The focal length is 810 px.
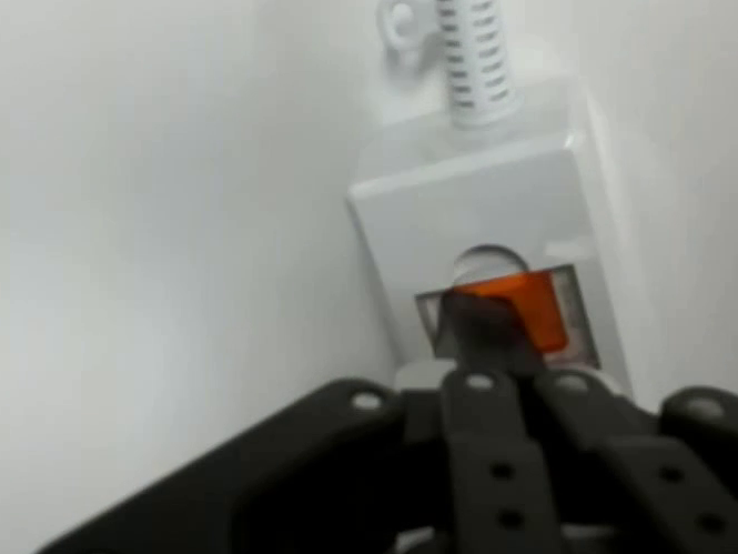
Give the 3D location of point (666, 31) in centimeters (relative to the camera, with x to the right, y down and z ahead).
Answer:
(6.6, -5.5, 18.4)

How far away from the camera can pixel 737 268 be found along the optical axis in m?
0.209

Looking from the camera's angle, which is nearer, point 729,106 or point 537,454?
point 537,454

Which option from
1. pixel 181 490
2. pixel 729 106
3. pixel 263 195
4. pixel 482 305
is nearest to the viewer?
pixel 181 490

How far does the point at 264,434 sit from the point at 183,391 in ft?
0.480

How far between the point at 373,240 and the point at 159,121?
68 mm

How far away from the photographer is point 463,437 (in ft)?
0.350

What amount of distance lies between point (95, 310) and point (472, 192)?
0.127m

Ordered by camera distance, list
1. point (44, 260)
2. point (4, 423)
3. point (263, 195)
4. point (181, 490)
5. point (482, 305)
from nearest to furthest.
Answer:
point (181, 490)
point (482, 305)
point (263, 195)
point (44, 260)
point (4, 423)

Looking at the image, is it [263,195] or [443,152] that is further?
[263,195]

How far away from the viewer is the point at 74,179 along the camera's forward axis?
0.722ft

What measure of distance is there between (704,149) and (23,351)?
0.670 ft

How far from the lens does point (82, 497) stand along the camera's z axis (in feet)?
0.926

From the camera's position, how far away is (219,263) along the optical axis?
0.226 metres

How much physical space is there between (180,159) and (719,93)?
13.2cm

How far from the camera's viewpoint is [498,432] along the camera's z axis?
11.2cm

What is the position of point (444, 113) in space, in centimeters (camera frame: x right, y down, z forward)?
(1.8, -3.9, 19.5)

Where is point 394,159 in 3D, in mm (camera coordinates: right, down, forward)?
(6, -27, 185)

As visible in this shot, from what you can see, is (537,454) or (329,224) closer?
(537,454)

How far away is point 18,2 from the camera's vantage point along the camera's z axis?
0.198 meters

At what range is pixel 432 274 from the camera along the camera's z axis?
186 millimetres

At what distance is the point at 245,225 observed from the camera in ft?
0.719
